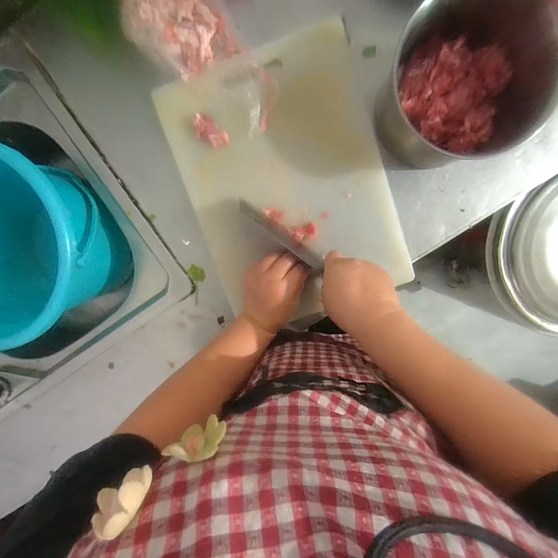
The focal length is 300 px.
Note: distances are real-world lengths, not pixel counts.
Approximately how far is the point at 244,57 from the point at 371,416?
0.46m

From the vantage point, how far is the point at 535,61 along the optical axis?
0.35 meters

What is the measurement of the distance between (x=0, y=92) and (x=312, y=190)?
0.49 metres

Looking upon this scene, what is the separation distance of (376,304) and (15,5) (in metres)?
0.62

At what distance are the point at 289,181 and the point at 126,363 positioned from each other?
39.8 centimetres

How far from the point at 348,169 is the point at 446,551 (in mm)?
403

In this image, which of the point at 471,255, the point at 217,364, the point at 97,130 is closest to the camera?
the point at 217,364

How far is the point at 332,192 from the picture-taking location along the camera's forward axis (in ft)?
1.42

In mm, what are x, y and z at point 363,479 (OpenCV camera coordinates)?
(43, 100, 150)

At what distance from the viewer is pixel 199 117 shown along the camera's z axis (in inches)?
16.16

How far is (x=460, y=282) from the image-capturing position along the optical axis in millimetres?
765

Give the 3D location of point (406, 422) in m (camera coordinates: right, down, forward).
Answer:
(0.112, 0.126, 0.263)

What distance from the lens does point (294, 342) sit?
1.384ft

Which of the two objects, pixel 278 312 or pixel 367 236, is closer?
pixel 278 312

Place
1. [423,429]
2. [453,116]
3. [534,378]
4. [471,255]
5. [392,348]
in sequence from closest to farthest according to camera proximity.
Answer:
[423,429] < [392,348] < [453,116] < [471,255] < [534,378]

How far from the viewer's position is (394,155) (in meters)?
0.43

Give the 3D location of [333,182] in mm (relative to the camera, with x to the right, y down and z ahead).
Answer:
(78, -138, 429)

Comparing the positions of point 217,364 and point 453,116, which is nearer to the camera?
point 217,364

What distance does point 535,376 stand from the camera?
4.733 feet

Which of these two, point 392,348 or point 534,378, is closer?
point 392,348

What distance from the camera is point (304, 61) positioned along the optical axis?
1.362 feet

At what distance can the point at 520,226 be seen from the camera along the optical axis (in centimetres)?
58.1

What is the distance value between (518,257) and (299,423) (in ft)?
2.01
